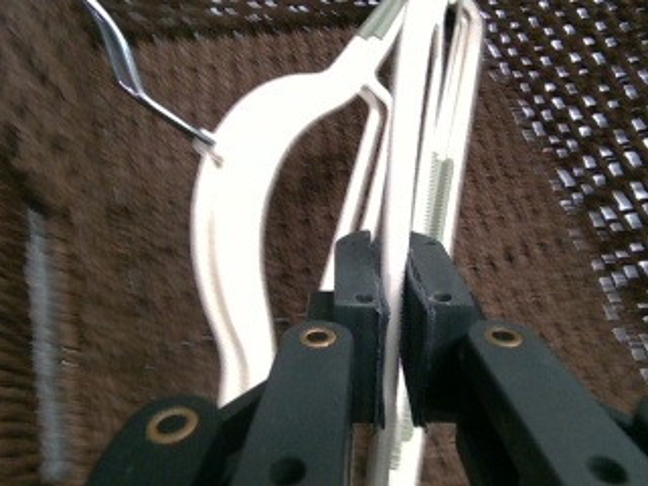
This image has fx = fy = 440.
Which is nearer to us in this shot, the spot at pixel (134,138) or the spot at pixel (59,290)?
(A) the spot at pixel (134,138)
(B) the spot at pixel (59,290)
B
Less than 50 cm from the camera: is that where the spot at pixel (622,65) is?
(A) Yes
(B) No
A
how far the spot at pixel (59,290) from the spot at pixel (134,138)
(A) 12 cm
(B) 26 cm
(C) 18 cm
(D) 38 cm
A
